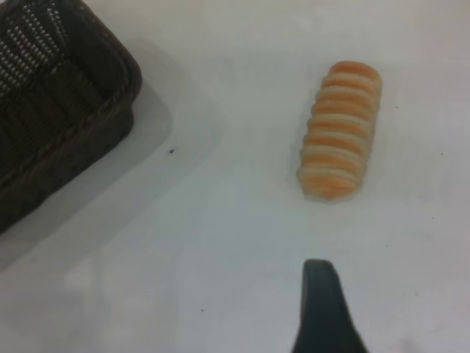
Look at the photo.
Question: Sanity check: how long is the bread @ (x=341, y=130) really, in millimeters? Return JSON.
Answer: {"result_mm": 144}

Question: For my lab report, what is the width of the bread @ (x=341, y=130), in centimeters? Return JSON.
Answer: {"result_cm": 6.5}

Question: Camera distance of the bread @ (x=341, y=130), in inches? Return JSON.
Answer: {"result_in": 16.6}

